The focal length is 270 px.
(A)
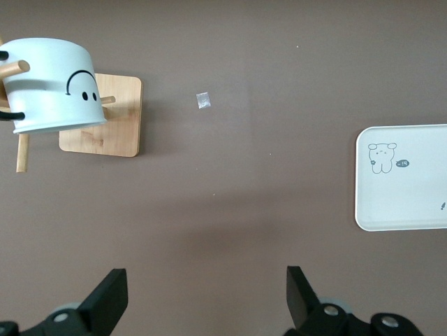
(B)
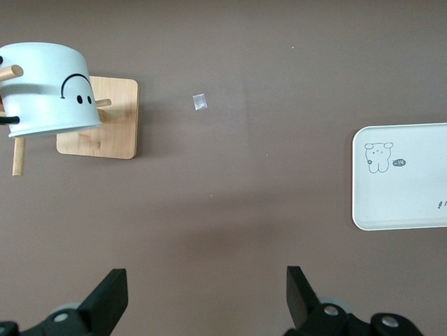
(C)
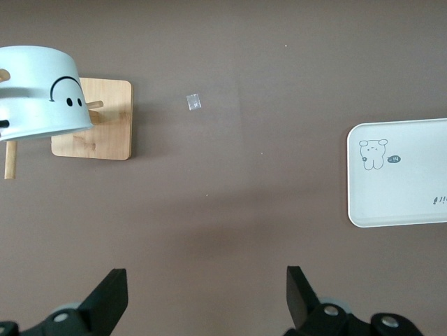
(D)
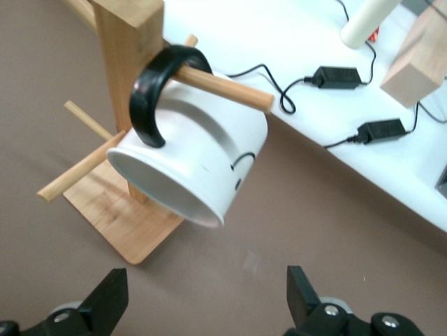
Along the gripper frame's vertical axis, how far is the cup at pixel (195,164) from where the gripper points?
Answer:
up by 0.067 m
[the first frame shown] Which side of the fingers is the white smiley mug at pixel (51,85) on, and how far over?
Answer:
left by 0.165 m
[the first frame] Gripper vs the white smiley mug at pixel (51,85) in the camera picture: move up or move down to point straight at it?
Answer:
up
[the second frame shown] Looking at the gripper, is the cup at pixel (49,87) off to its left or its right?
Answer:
left
